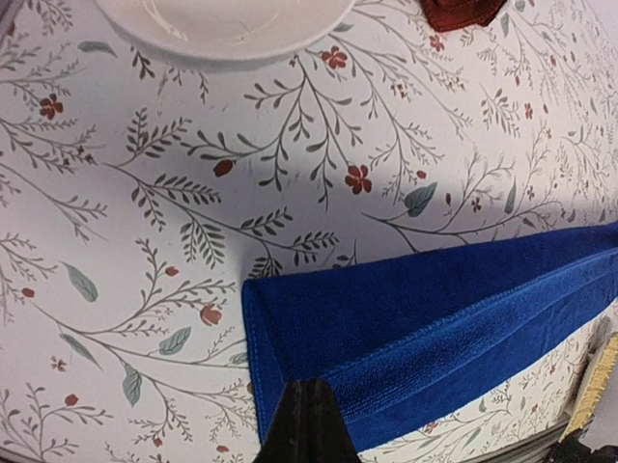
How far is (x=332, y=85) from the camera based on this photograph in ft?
0.59

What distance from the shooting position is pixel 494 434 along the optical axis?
0.31 m

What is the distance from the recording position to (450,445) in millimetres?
272

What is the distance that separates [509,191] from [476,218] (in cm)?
5.1

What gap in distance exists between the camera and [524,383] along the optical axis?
1.020 ft

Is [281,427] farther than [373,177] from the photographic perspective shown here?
No

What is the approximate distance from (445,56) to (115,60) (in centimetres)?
22.0

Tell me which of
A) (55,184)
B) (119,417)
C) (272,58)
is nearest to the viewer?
(272,58)

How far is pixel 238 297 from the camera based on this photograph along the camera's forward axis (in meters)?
0.18

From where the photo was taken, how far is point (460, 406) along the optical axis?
261 millimetres

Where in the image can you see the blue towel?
[435,309]

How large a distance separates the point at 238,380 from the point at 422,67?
0.786 feet

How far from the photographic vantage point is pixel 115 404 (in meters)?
0.16

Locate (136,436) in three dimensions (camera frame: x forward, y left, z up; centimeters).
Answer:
(16.1, 10.8, -13.4)

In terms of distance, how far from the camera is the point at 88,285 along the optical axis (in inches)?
5.76

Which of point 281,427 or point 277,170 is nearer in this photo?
point 281,427

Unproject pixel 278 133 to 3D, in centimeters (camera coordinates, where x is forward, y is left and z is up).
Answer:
(17.4, 1.5, 5.1)
